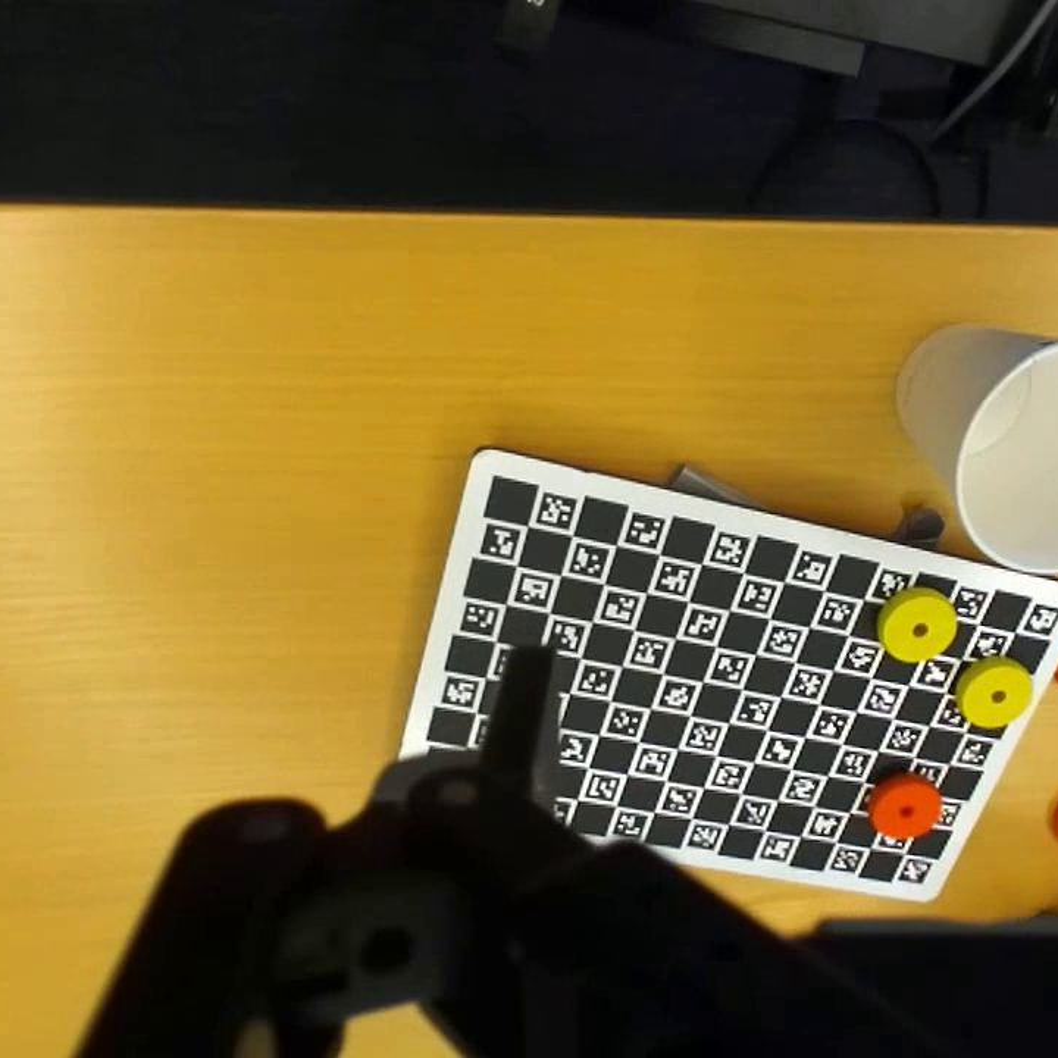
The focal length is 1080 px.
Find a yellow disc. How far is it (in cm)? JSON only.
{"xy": [914, 614], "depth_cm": 49.5}
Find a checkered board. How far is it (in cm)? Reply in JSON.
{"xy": [738, 700], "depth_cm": 51.8}
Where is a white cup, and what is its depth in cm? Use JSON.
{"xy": [1045, 420], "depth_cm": 47.7}
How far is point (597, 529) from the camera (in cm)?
47.4
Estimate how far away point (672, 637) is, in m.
0.500
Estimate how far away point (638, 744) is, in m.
0.524
